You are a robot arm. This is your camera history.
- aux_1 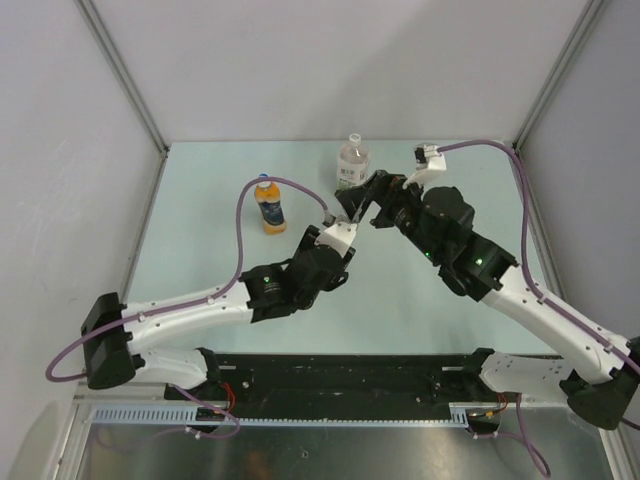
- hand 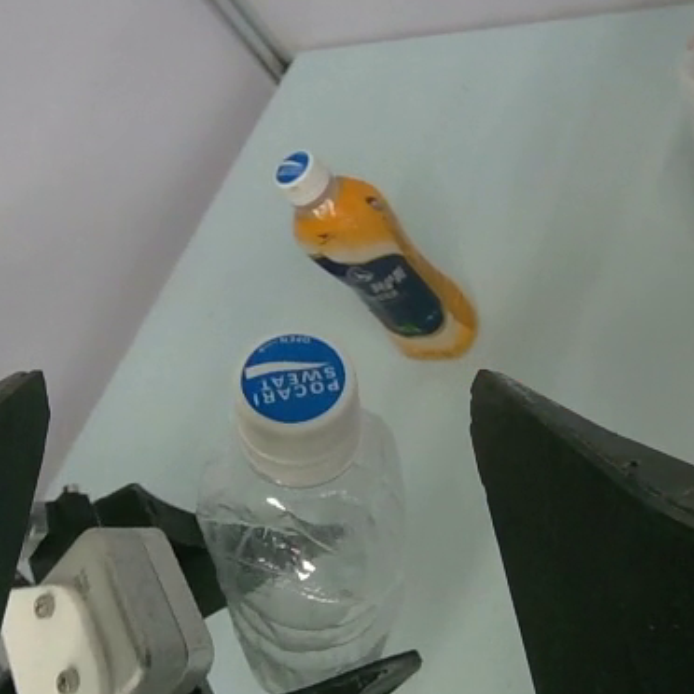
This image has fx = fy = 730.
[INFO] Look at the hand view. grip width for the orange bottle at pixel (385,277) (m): 0.05
